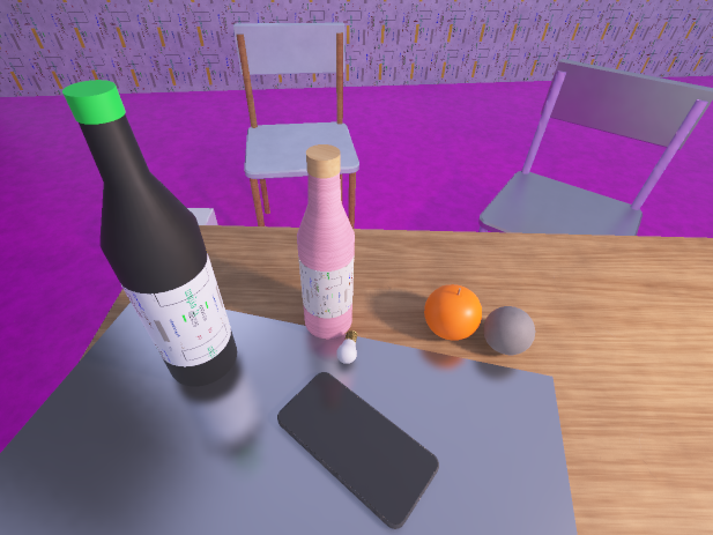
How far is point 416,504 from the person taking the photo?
0.345 meters

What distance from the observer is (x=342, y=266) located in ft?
1.318

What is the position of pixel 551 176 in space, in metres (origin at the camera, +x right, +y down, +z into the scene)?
(1.192, -0.557, 2.393)

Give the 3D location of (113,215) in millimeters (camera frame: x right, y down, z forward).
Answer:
(-179, -38, 287)

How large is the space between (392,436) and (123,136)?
342 millimetres

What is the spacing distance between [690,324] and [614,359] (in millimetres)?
140

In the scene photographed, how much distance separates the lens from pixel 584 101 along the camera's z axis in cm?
125.9

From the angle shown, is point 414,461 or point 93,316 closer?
point 414,461

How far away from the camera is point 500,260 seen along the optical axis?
1.943ft

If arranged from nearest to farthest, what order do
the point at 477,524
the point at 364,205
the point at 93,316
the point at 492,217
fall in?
the point at 477,524, the point at 492,217, the point at 93,316, the point at 364,205

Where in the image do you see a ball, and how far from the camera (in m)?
(509, 331), 0.434 m

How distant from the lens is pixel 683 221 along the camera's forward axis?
2089mm

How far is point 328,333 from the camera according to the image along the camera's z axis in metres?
0.470

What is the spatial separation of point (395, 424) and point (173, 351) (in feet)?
0.769

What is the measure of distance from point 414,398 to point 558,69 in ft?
4.178

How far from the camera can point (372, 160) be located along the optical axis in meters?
2.476

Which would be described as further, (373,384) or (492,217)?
(492,217)

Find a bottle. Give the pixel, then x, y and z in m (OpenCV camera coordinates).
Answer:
[154,245], at (-0.155, -0.017, 0.298)

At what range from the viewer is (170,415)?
0.402 metres

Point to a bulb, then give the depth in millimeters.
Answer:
(348, 348), 441 millimeters

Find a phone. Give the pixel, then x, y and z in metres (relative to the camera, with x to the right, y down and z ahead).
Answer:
(359, 447), at (0.003, 0.174, 0.376)
